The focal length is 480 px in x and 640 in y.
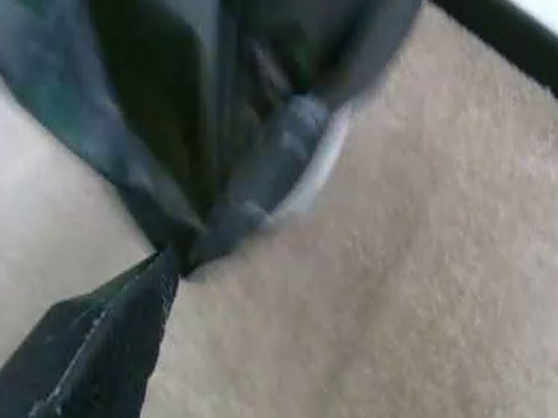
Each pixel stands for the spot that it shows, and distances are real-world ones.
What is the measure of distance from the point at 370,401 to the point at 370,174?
0.601ft

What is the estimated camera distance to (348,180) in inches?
19.57

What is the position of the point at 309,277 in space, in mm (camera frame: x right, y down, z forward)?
(29, 48, 446)

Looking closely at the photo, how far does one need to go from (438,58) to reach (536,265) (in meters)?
0.225

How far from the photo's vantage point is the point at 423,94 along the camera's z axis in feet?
1.807

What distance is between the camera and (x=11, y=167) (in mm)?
465

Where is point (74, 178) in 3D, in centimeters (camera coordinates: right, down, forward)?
(-18.7, -2.0, 46.6)

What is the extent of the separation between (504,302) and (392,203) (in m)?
0.134

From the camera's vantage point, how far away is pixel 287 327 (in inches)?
16.66

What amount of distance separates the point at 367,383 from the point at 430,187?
18.2cm

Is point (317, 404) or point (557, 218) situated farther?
point (557, 218)

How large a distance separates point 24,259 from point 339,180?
0.291m

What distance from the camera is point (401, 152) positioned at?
51.6 cm

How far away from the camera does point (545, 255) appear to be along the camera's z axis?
46.8 cm

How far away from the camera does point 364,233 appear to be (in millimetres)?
472

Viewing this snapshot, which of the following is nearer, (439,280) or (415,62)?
(439,280)

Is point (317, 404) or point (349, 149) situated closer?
point (317, 404)

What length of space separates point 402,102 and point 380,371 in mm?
246

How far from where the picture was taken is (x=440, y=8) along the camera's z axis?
0.602 m

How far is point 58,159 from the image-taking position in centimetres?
47.3

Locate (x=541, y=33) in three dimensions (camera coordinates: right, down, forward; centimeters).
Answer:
(30.5, -15.4, 53.5)
